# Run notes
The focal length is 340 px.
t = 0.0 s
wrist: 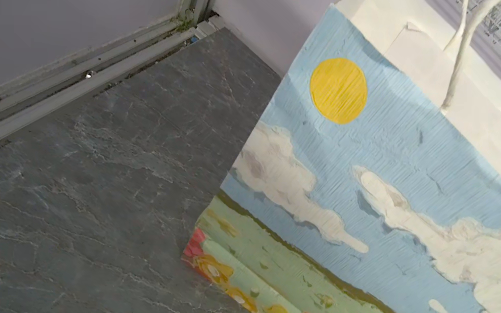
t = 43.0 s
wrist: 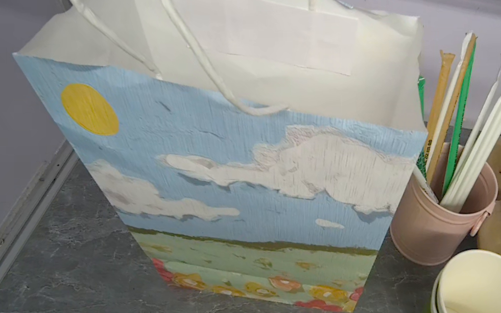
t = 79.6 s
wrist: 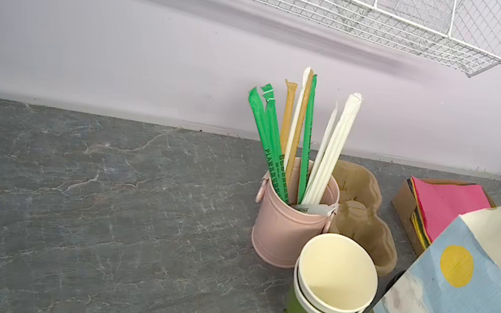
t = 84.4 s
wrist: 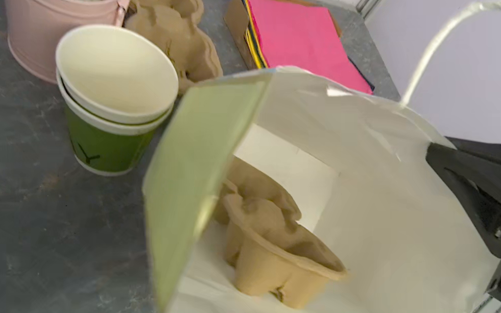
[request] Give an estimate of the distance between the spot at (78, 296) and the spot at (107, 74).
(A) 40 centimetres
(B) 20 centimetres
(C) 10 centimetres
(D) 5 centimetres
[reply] (B) 20 centimetres
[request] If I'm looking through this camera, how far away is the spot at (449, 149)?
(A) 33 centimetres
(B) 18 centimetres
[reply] (B) 18 centimetres
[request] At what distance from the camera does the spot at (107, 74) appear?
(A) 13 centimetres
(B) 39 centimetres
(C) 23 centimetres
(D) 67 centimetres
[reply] (B) 39 centimetres
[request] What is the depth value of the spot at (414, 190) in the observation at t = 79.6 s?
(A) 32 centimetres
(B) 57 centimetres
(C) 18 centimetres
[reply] (B) 57 centimetres
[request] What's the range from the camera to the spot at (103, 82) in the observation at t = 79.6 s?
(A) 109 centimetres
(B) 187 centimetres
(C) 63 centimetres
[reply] (C) 63 centimetres
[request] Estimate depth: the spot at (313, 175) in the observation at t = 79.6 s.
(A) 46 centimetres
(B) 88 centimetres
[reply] (A) 46 centimetres
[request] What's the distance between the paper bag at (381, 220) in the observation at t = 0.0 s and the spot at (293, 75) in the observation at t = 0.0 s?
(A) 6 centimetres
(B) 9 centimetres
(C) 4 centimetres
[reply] (B) 9 centimetres
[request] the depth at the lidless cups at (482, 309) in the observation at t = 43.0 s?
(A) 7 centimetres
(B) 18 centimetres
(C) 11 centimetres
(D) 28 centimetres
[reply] (D) 28 centimetres
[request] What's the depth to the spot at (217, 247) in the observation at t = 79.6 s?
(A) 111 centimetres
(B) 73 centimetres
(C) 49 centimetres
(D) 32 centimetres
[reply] (C) 49 centimetres
